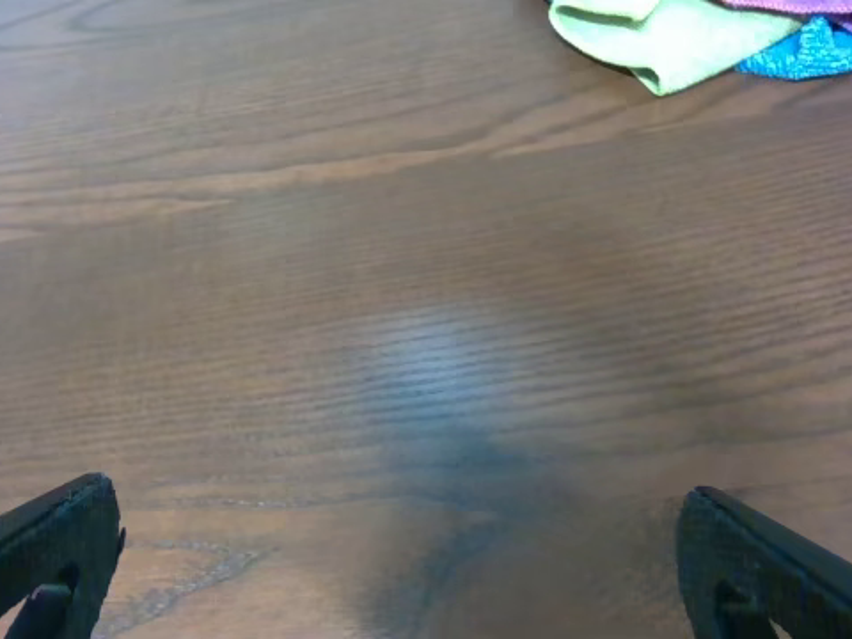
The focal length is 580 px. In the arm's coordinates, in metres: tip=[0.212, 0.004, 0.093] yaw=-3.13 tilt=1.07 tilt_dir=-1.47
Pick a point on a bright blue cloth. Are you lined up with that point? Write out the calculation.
Bright blue cloth: at (822, 50)
Where the gripper would land if it went straight down: (451, 625)
Error right in the image ≈ 0.200 m
Error up in the image ≈ 0.249 m
Image right, in the arm's axes = (cos(yaw), sin(yaw)) = (cos(-3.13), sin(-3.13)) = (-1.000, -0.012)
Image up, in the arm's axes = (-sin(yaw), cos(yaw)) = (0.012, -1.000)
Move = error right × image right + error up × image up = 0.200 × (-1.000, -0.012) + 0.249 × (0.012, -1.000) = (-0.197, -0.251) m
Target = tip + move = (0.212, 0.004) + (-0.197, -0.251) = (0.015, -0.247) m
Length of the move = √((-0.197)² + (-0.251)²) = 0.319 m
Lined up (within 0.02 m)? 0.319 ≥ 0.02, so no
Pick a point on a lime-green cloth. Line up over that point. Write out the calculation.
Lime-green cloth: at (696, 36)
Where the gripper would land if it went straight down: (451, 625)
Error right in the image ≈ 0.145 m
Error up in the image ≈ 0.267 m
Image right, in the arm's axes = (cos(yaw), sin(yaw)) = (cos(-3.13), sin(-3.13)) = (-1.000, -0.012)
Image up, in the arm's axes = (-sin(yaw), cos(yaw)) = (0.012, -1.000)
Move = error right × image right + error up × image up = 0.145 × (-1.000, -0.012) + 0.267 × (0.012, -1.000) = (-0.142, -0.269) m
Target = tip + move = (0.212, 0.004) + (-0.142, -0.269) = (0.070, -0.265) m
Length of the move = √((-0.142)² + (-0.269)²) = 0.304 m
Lined up before the move (within 0.02 m)? 0.304 ≥ 0.02, so no
